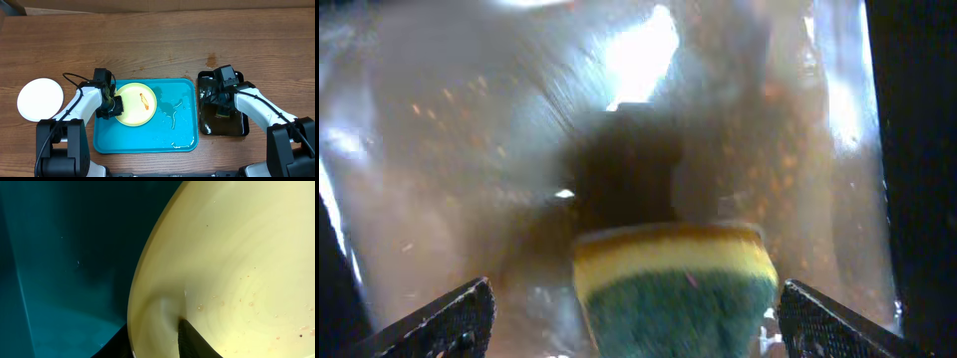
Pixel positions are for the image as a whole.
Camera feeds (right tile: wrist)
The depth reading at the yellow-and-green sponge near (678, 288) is 8.9 centimeters.
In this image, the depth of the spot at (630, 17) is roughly 9.9 centimeters.
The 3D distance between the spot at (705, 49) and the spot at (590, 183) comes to 5.6 centimeters.
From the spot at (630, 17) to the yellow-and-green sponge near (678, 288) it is 8.2 centimeters.
